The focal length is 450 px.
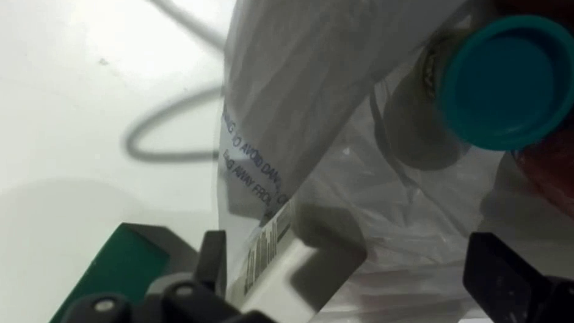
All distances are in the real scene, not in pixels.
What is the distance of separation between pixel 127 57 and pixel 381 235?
0.542ft

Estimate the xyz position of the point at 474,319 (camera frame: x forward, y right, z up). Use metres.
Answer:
(0.285, 0.118, -0.100)

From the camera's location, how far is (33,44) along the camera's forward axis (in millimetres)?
212

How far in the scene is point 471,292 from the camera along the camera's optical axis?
0.159 m

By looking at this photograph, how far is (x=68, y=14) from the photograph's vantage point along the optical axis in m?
0.209

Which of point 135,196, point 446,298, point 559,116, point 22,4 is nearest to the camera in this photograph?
point 559,116

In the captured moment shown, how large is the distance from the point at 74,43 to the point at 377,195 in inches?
6.79

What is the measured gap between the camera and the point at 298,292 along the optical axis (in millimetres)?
199

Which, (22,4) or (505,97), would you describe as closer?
(505,97)

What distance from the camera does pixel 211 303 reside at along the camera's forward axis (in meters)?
0.107

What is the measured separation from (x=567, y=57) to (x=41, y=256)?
0.903 feet

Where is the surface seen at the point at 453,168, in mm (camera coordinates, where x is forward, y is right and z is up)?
(244, 88, -4)

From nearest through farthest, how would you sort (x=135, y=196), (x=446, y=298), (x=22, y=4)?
(x=22, y=4) → (x=135, y=196) → (x=446, y=298)

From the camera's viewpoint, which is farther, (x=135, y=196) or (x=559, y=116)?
(x=135, y=196)

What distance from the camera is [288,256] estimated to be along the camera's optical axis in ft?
0.639

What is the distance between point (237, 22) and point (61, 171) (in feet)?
0.401

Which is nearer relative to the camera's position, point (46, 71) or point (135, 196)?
point (46, 71)

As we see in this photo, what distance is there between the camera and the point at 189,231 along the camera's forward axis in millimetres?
251

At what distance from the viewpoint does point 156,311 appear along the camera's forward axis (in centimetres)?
11.0

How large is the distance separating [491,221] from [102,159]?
21.5 cm

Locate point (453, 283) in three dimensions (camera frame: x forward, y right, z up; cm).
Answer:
(27.1, 9.9, -7.3)

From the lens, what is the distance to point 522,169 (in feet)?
0.789
